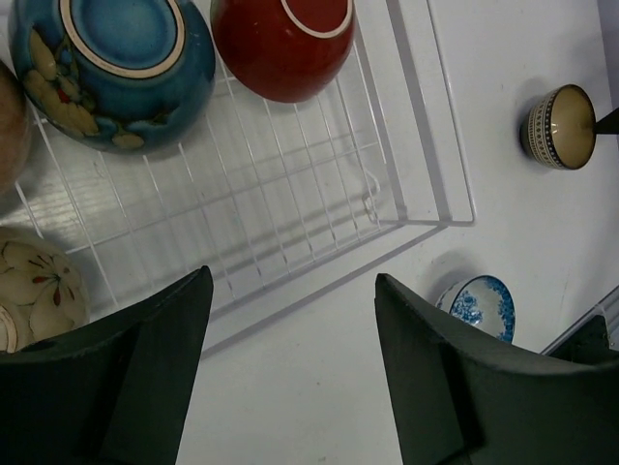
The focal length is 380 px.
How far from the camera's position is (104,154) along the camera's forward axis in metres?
0.298

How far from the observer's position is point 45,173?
0.279 metres

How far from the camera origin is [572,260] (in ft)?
2.009

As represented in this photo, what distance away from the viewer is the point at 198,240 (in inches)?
13.16

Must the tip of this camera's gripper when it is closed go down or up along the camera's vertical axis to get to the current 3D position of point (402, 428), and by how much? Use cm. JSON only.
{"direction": "down", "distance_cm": 4.0}

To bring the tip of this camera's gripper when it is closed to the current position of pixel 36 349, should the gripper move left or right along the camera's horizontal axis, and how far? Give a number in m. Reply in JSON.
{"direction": "left", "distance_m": 0.049}

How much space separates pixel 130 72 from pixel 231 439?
320 mm

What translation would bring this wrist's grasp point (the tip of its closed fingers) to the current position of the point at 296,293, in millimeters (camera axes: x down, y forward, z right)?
(41, 232, -6)

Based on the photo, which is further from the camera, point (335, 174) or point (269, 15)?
point (335, 174)

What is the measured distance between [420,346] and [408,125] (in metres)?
0.393

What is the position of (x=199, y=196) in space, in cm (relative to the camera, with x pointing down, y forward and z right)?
(-3.4, 33.4, -9.6)

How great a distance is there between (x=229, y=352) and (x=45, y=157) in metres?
0.219

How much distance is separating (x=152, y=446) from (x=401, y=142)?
0.405 metres

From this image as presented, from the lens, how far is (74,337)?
3.21 inches

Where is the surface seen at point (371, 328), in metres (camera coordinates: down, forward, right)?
(0.106, 0.426, 0.072)

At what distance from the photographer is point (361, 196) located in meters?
0.414

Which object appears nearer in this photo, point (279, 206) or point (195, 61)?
point (195, 61)

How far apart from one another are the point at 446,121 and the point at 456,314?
24.2 centimetres

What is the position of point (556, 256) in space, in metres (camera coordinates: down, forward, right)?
(0.034, 0.591, 0.392)

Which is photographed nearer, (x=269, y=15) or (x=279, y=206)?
(x=269, y=15)

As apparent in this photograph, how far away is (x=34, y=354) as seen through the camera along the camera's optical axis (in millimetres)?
68

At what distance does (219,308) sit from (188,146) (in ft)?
0.479

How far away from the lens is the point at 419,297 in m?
0.113

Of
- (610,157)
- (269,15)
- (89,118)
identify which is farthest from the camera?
(610,157)

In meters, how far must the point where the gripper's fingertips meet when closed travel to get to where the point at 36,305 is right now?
0.150

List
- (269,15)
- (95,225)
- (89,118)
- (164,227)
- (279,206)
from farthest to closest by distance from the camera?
(279,206)
(164,227)
(95,225)
(269,15)
(89,118)

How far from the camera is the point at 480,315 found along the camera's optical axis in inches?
18.79
